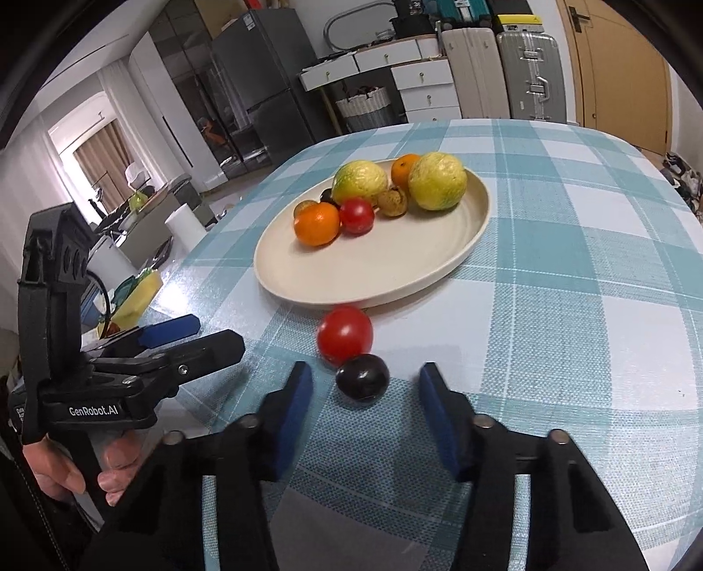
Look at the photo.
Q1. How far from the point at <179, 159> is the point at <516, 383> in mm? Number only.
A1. 3696

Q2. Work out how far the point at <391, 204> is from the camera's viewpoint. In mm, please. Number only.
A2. 207

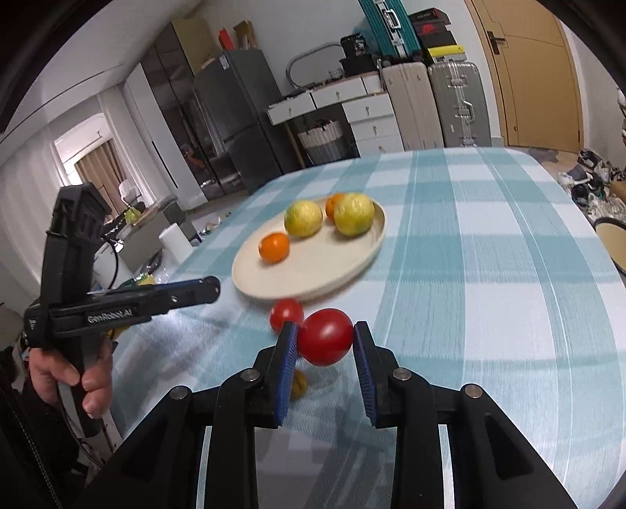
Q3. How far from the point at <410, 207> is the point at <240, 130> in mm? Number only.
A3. 2066

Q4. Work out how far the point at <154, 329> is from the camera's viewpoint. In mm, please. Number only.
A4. 297

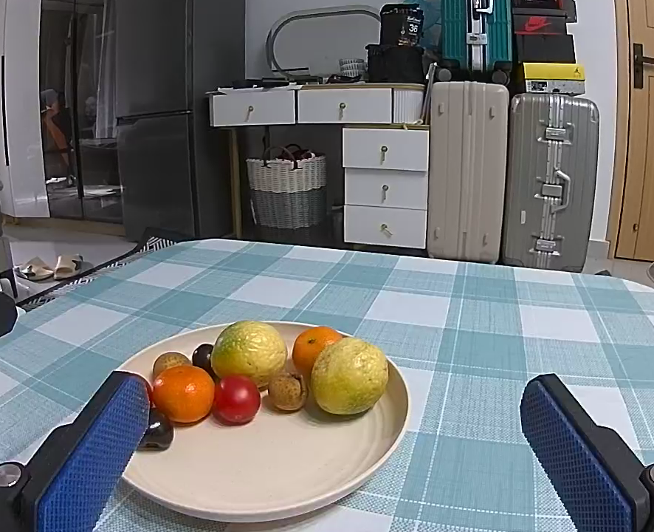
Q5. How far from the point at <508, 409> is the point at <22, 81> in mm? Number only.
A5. 3322

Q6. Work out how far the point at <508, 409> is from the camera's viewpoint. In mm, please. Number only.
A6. 281

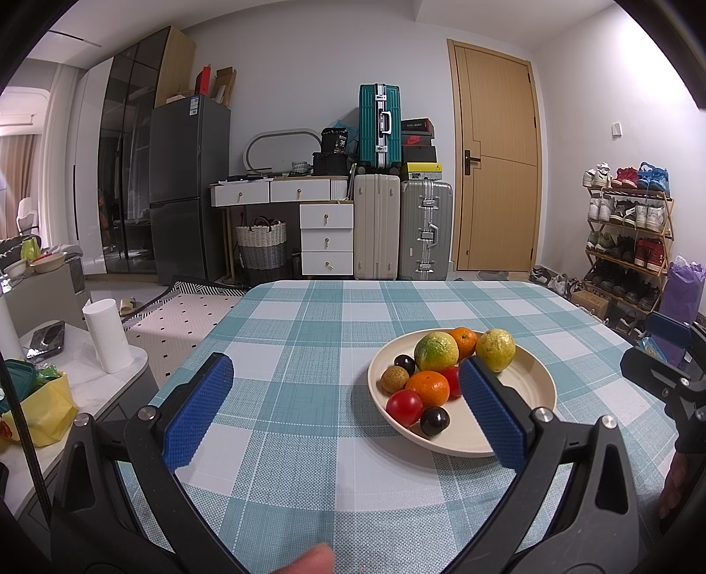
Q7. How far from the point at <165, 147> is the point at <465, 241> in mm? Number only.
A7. 2549

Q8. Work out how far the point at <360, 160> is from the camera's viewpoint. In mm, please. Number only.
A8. 1652

